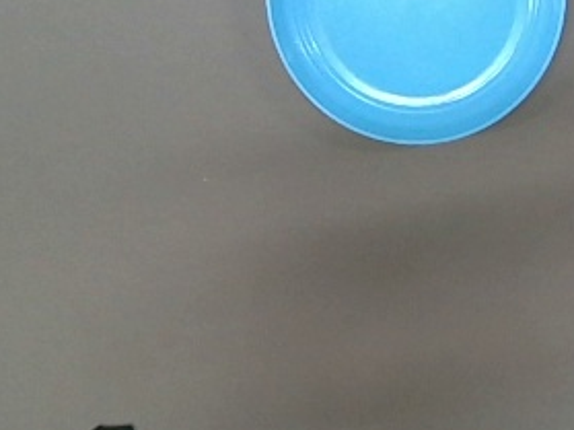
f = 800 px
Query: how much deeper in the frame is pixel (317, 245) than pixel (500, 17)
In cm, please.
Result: approx. 8.1 centimeters
